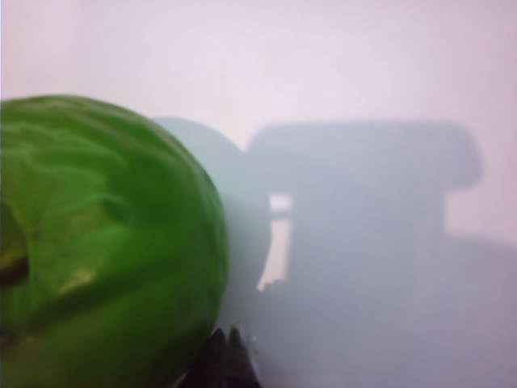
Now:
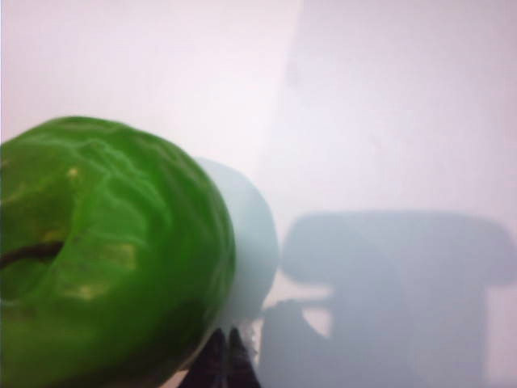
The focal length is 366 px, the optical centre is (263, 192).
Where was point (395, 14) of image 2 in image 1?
out of view
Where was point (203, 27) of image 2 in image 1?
out of view
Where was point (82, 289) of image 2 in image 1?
moved
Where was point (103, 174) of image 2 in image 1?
moved
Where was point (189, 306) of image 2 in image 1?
moved
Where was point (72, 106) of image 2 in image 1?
out of view
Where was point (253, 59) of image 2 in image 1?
out of view
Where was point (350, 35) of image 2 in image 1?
out of view
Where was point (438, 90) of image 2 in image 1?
out of view
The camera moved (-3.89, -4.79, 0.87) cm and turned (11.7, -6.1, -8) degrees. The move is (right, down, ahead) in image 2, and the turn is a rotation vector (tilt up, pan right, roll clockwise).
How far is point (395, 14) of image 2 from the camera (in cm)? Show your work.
Match in image 1: out of view, so can't triangulate
Depth by eye ≈ 16.6 cm
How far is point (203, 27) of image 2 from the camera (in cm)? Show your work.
Match in image 1: out of view, so can't triangulate
Depth by eye ≈ 17.7 cm
